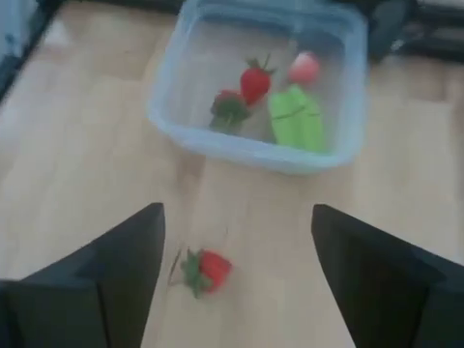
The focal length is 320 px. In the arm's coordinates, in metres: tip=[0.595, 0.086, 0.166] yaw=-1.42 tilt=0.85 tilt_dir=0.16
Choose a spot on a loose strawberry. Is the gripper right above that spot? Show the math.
Loose strawberry: pixel (206, 269)
Where the gripper would land: (219, 292)
Error right in the picture ≈ -0.012 m
Error up in the picture ≈ 0.017 m
Picture right, in the arm's axes = (cos(yaw), sin(yaw)) = (cos(-1.42), sin(-1.42)) = (0.150, -0.989)
Picture up, in the arm's axes = (-sin(yaw), cos(yaw)) = (0.989, 0.150)
Move = error right × picture right + error up × picture up = -0.012 × (0.150, -0.989) + 0.017 × (0.989, 0.150) = (0.015, 0.014) m
Target = tip + move = (0.595, 0.086) + (0.015, 0.014) = (0.610, 0.100) m
Distance to move = √(0.015² + 0.014²) = 0.021 m
Lined up (within 0.02 m)? 0.021 ≥ 0.02, so no
